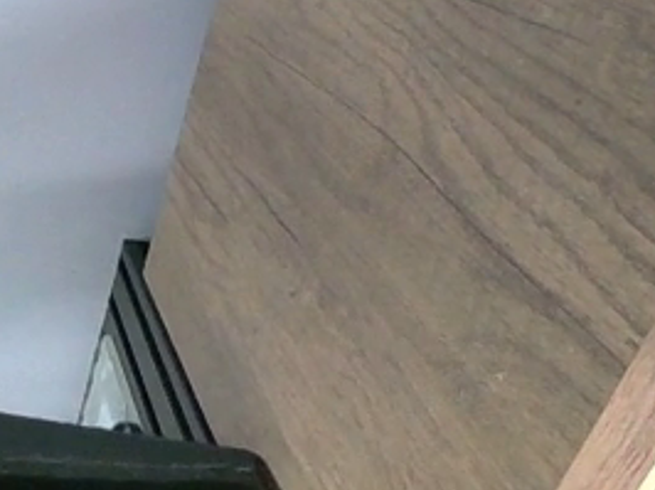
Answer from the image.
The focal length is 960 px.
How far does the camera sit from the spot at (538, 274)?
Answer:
The depth is 26.9 cm.
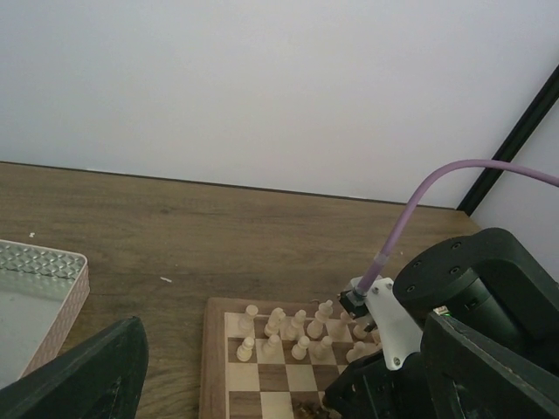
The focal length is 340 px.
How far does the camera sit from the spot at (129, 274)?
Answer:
The depth is 43.2 cm.
